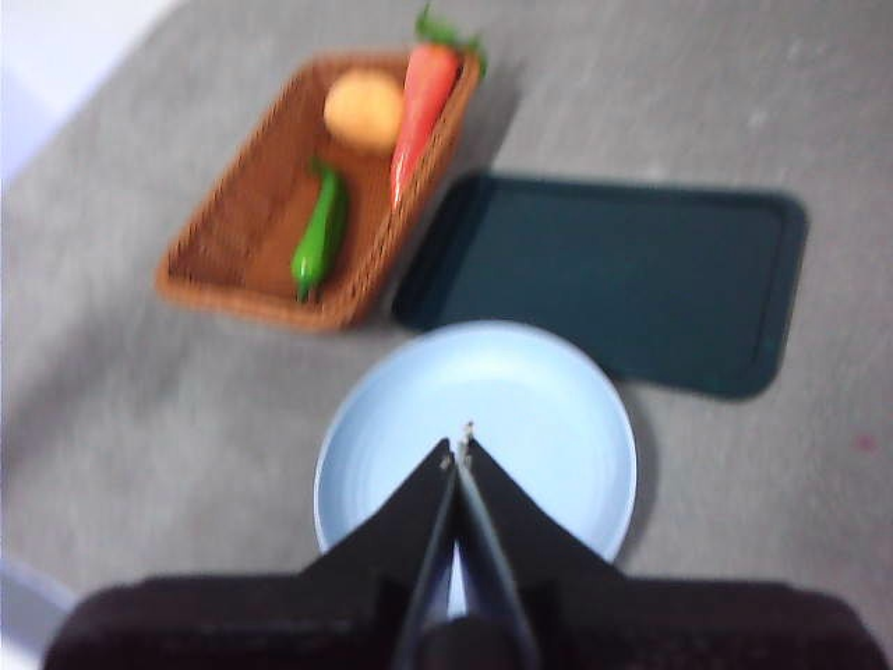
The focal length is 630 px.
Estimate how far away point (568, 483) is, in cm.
38.1
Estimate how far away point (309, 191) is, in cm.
58.1
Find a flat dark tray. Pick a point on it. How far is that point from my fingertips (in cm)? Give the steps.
Where the fingertips would meet: pixel (462, 484), depth ~ 12.3 cm
Flat dark tray: pixel (616, 279), depth ~ 43.9 cm
Forward = object depth - fingertip depth = 43.9 - 12.3 = 31.6 cm
Right of the fingertips ~ 10.9 cm
Down from the fingertips ~ -6.7 cm
Total distance = sqrt(forward**2 + right**2 + down**2) = sqrt(31.6**2 + 10.9**2 + (-6.7)**2) = 34.1 cm
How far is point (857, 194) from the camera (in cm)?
42.1
